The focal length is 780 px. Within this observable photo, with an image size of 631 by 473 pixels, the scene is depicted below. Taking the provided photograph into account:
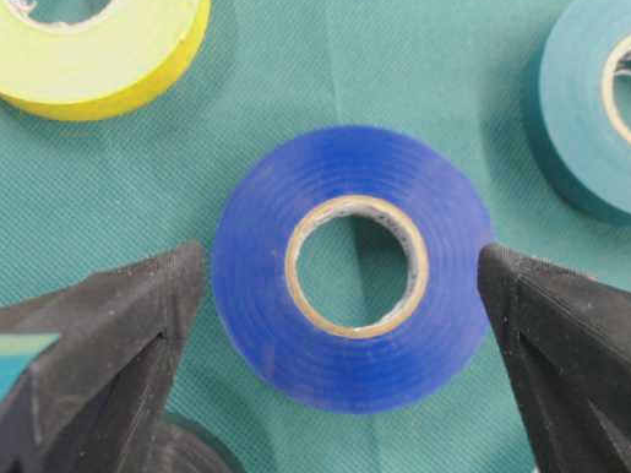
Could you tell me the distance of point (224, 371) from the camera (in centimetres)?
21.6

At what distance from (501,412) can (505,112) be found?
8.6 cm

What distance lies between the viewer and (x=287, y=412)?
21.5 centimetres

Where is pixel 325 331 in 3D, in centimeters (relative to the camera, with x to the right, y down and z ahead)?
(0.3, 2.4, 20.0)

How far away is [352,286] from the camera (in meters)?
0.221

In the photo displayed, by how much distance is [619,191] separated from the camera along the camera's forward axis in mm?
208

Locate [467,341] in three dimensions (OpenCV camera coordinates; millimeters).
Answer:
(39, 27, 201)

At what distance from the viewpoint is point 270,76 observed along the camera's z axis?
22.8 centimetres

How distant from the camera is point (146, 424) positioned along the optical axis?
0.134 metres

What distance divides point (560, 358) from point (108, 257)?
0.449 feet

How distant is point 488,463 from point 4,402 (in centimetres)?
15.5

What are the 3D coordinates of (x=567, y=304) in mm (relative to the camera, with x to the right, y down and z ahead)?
(39, 10, 121)

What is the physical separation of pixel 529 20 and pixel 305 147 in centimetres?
8.3

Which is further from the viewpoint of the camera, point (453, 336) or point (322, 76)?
point (322, 76)

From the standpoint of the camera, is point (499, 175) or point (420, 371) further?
point (499, 175)

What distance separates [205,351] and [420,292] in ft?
0.202

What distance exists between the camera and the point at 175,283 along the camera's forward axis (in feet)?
0.462

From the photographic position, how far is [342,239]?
222mm

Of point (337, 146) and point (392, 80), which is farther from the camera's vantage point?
point (392, 80)

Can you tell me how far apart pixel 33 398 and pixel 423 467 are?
144 mm

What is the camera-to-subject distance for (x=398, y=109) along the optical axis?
228 millimetres
